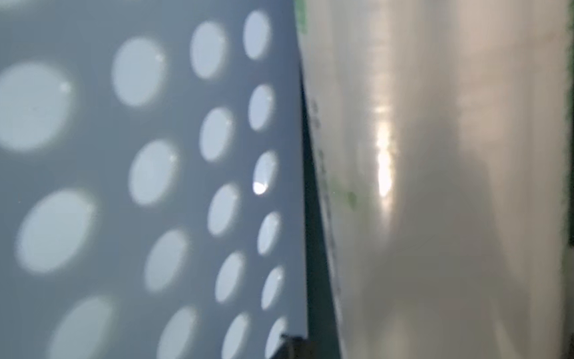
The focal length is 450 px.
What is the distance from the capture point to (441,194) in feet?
0.23

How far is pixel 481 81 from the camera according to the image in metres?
0.06

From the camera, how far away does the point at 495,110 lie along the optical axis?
0.210 feet

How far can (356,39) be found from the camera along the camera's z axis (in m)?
0.07

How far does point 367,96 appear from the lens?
0.07 m

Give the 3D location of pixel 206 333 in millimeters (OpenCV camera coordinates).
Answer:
(-15, 31, 114)

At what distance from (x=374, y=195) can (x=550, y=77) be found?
0.04m

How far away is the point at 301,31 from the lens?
7.5cm

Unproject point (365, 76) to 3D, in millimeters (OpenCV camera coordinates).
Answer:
(12, -15, 68)

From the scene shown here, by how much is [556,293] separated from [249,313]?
0.244 ft

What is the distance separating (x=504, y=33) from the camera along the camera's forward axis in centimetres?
6.0

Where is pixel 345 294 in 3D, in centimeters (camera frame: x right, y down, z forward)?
(1.2, 2.0, 8.8)

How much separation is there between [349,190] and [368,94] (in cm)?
1.7

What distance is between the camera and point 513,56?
6.1 centimetres

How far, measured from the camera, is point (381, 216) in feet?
0.25
